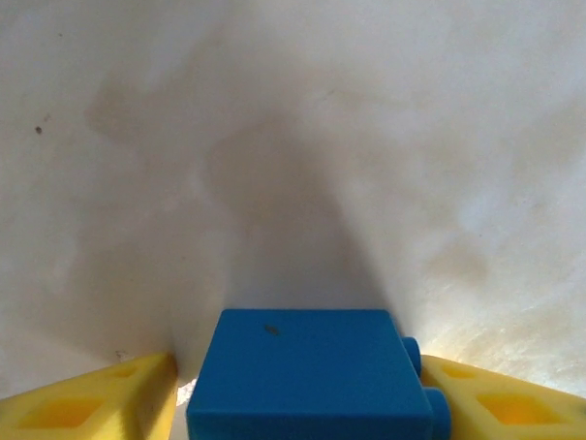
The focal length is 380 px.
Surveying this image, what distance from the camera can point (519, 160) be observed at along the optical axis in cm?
7.7

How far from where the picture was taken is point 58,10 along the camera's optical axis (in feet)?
0.231

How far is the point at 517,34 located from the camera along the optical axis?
0.071 m

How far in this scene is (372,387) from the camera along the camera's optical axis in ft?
0.206

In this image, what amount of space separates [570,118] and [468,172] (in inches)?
0.85

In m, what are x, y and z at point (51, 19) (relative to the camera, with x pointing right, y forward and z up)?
(-0.045, 0.071, 0.037)

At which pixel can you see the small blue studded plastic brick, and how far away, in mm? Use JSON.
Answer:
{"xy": [303, 364], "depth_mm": 68}

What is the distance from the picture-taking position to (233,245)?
8.3 centimetres

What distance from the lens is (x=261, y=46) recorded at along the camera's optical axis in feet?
0.236

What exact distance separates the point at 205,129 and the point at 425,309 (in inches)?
2.46

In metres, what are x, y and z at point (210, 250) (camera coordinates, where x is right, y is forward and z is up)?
(-0.018, 0.083, -0.007)

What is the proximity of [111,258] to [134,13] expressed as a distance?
5.0 centimetres

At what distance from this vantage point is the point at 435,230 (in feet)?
0.268

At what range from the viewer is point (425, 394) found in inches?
2.42

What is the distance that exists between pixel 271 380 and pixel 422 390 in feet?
0.083
